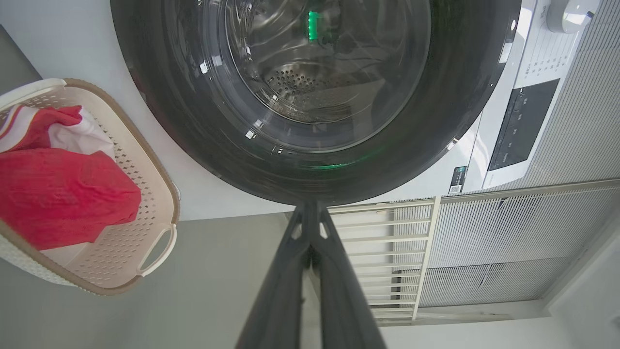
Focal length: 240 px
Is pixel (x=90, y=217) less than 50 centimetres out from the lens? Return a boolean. true
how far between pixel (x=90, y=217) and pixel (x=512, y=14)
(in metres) From pixel (x=90, y=217) to pixel (x=512, y=14) it is 0.568 metres.
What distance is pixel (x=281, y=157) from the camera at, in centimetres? Relative to the camera, pixel (x=281, y=157) sits at a depth of 40.1 centimetres.
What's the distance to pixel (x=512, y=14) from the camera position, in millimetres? The camera sees pixel (x=512, y=14) at a depth of 230 millimetres.
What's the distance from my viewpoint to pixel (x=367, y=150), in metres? In camera coordinates, pixel (x=367, y=150) has a depth of 0.375 metres.
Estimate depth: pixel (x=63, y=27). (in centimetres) Pixel (x=63, y=27) appears at a camera distance of 30.6 centimetres.
